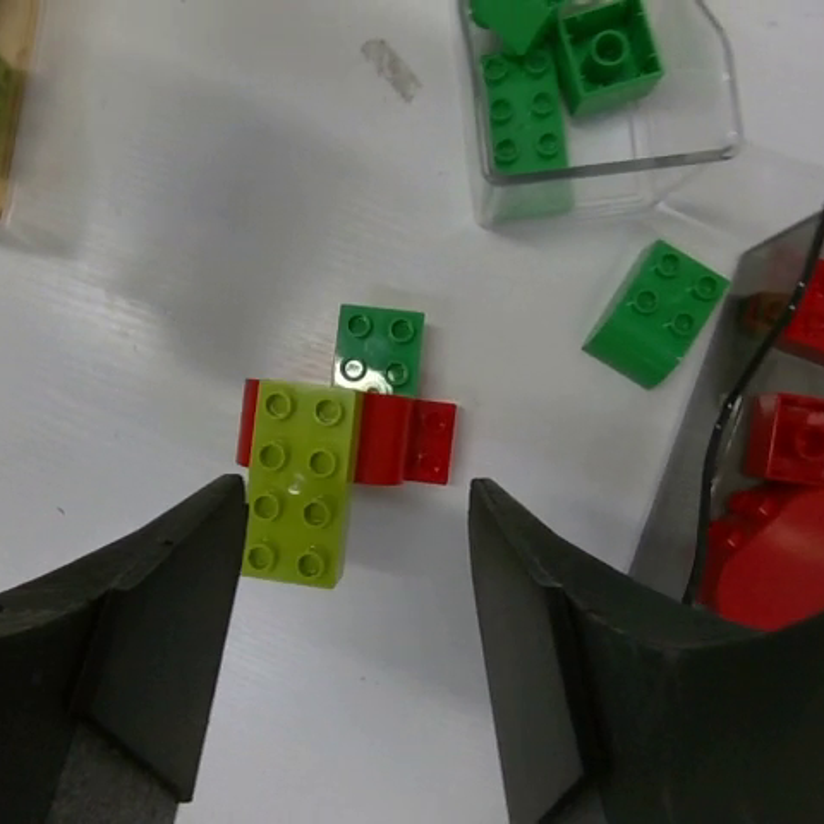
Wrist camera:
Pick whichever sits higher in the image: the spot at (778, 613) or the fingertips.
the fingertips
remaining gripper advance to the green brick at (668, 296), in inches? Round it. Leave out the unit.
4
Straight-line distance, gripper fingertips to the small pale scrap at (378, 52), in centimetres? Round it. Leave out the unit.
21
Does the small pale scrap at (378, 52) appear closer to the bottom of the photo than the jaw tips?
no
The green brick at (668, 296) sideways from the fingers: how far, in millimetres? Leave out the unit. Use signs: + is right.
113
